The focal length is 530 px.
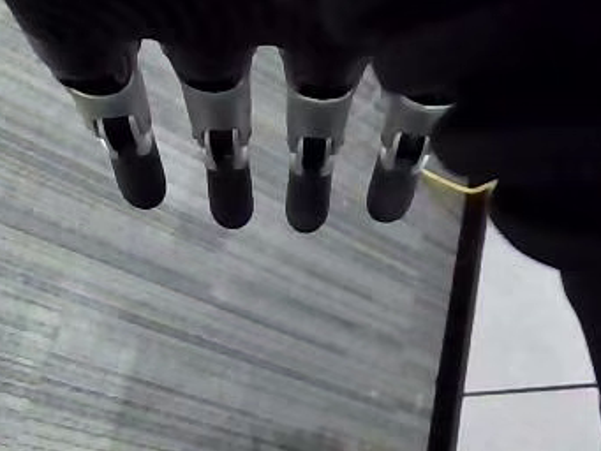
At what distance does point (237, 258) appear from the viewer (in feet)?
2.27

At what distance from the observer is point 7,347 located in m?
0.55

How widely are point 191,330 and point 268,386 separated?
0.12 metres

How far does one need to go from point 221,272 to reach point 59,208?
19.1 centimetres

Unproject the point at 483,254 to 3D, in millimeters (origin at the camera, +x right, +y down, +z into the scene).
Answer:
(290, 46, 838)

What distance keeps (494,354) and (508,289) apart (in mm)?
98

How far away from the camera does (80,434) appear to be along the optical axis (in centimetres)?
55.3

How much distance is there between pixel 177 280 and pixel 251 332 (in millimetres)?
110

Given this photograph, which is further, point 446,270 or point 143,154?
point 446,270

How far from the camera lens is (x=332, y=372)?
2.318 ft

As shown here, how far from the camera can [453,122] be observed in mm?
54

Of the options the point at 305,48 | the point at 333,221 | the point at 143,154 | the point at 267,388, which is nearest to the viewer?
the point at 305,48

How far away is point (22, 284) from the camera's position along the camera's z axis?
1.890ft

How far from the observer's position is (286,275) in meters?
0.72

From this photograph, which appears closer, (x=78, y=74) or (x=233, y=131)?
(x=78, y=74)

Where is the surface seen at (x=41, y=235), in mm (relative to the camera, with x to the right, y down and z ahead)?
(-275, 13, 599)

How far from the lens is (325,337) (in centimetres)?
71.8

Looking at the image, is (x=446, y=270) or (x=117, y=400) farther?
(x=446, y=270)

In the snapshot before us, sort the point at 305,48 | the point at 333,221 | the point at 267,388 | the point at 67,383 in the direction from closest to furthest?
the point at 305,48, the point at 67,383, the point at 267,388, the point at 333,221

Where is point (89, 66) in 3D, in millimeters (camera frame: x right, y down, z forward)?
(-34, -25, 95)

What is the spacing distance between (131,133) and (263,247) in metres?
0.58

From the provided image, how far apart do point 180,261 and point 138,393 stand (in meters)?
0.16

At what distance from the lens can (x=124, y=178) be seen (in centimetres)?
16.1
